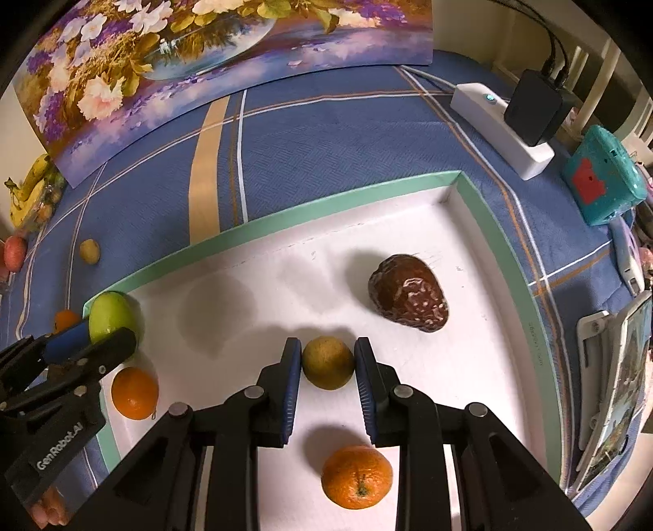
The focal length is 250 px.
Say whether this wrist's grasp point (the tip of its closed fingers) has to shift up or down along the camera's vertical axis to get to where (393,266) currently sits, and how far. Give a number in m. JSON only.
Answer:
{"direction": "up", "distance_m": 0.043}

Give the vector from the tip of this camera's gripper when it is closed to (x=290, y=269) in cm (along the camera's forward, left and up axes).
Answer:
(1.8, 2.2, 4.3)

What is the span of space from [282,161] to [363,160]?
60mm

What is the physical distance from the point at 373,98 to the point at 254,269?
0.662 feet

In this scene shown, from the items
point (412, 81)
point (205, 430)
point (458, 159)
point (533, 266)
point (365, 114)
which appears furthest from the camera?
point (412, 81)

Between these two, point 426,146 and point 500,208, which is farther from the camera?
point 426,146

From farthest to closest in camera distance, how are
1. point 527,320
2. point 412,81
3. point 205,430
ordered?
point 412,81
point 527,320
point 205,430

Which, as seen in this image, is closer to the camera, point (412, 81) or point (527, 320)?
point (527, 320)

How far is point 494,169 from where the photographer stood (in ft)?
0.52

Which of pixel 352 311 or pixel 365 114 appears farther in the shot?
pixel 365 114

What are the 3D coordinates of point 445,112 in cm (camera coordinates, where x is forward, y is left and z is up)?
(18.8, -12.0, 16.8)

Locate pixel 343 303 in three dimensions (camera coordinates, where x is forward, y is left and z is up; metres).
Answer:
(0.138, -0.010, -0.013)

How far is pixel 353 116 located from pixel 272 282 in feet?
0.53

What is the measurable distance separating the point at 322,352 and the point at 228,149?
7.10 inches

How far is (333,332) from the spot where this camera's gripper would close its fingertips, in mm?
10

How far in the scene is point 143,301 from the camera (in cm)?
14.9

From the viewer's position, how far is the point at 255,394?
0.07 m

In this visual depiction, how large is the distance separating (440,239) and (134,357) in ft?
0.74

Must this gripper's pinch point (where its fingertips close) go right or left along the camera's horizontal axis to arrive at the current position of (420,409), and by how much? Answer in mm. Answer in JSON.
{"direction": "right", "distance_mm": 28}

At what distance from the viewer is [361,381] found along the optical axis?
9.4 cm

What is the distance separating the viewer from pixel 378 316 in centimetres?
13.4

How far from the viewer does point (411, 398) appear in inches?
2.81

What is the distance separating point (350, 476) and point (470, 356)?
0.09 m

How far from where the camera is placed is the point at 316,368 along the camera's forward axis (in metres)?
0.11

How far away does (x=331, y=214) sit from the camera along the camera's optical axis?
0.14 meters

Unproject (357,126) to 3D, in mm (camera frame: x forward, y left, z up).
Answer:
(181, -27, 130)

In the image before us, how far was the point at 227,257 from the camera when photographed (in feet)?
0.47
